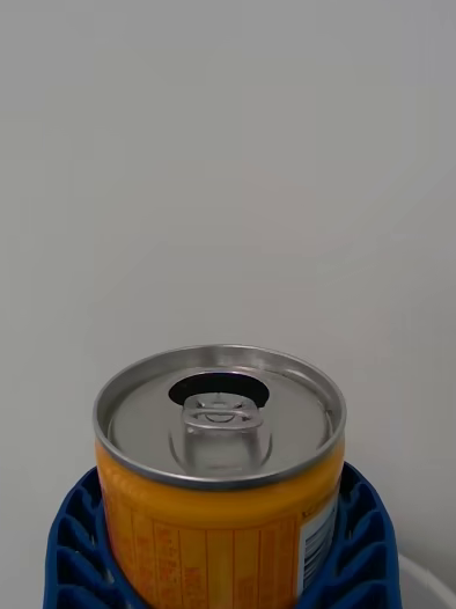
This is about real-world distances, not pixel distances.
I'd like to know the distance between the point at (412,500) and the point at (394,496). They're about 10 mm apart.
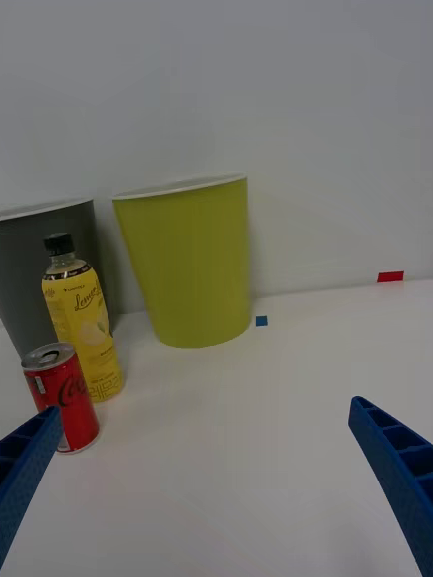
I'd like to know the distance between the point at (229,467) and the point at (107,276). They're about 486 mm apart.
